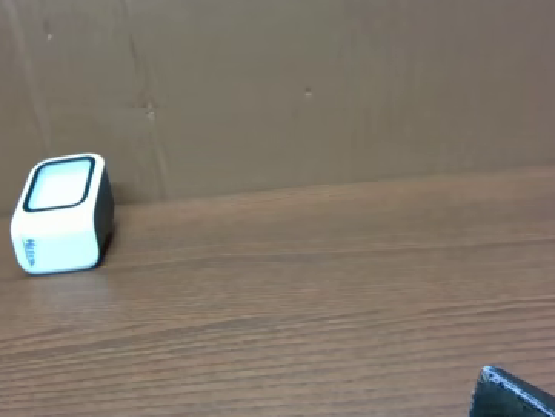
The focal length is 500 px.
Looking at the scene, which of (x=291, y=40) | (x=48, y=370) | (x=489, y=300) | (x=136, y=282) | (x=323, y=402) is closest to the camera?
(x=323, y=402)

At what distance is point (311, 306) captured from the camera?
0.418 m

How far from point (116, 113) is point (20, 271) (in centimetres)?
22.2

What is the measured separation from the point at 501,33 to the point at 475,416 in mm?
551

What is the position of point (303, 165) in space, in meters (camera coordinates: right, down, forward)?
(0.031, -0.054, 0.630)

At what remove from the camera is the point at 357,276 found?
45.1cm

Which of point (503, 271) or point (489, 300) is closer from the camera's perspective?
point (489, 300)

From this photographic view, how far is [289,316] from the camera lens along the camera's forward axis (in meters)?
0.410

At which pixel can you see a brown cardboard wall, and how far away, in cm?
(354, 59), 57.3 cm

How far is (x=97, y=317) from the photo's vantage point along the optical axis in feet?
1.417

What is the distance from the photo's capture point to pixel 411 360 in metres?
0.355

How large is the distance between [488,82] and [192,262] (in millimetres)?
383

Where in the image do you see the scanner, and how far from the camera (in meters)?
(63, 213), 0.493 meters

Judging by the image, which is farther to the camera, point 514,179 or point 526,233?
point 514,179

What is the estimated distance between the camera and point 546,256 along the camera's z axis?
17.76 inches

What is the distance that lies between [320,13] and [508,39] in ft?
0.664

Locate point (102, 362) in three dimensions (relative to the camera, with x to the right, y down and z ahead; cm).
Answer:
(-13.8, 12.1, 37.9)

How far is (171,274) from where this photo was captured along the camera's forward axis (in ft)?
1.587

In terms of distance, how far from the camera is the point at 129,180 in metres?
0.646
